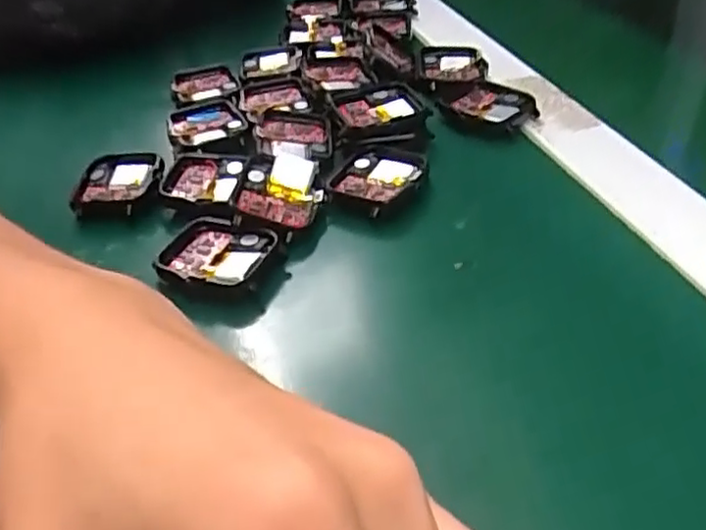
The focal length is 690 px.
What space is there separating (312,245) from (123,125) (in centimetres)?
24.4

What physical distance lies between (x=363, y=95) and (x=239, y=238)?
111 millimetres

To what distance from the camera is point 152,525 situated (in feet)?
0.398

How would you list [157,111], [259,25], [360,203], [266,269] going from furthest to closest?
[259,25], [157,111], [360,203], [266,269]

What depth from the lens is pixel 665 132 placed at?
0.833 meters

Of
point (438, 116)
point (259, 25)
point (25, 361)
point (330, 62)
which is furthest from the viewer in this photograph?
point (259, 25)

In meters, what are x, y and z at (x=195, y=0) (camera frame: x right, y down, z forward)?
(-0.106, -0.178, 0.467)

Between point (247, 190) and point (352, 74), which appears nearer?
point (247, 190)

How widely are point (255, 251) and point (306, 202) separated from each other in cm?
3.9

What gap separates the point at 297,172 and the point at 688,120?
695 mm

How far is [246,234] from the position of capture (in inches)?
11.17

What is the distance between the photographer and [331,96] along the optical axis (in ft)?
1.158

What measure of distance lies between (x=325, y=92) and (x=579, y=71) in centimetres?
54.5

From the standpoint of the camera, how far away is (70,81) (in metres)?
0.465

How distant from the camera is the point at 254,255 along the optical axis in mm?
276

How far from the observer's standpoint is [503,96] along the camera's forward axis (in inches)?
14.04

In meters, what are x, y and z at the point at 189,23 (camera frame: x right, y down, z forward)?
(-0.117, -0.173, 0.495)

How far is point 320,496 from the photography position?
0.113m

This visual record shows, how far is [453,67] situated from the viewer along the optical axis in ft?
1.301

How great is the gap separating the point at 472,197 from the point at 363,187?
1.95 inches

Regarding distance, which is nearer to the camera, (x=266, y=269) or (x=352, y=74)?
(x=266, y=269)

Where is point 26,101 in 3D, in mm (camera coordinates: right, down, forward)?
(-225, -113, 479)

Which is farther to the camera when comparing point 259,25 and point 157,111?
point 259,25
